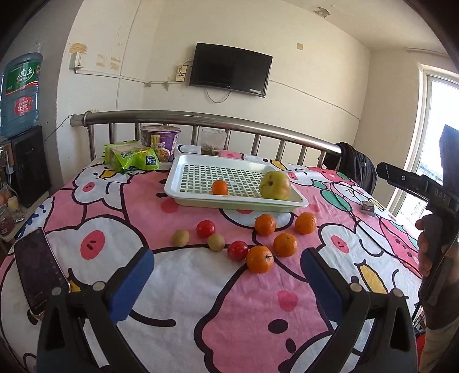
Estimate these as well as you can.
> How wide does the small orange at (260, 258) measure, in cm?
4 cm.
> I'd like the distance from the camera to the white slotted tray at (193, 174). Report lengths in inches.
18 in.
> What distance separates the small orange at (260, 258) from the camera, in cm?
22 cm.
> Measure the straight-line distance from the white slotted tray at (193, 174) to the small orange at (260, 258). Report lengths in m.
0.31 m.
